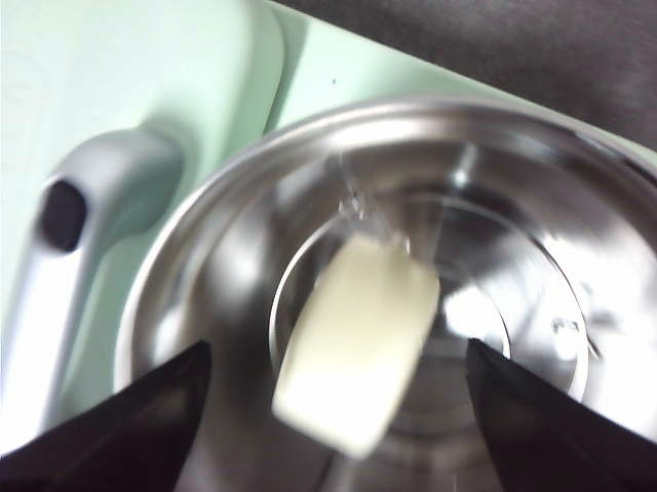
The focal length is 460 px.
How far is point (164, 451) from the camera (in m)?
0.10
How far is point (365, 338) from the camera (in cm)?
12.0
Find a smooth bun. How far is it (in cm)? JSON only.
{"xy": [359, 339], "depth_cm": 12.0}
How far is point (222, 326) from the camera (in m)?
0.14
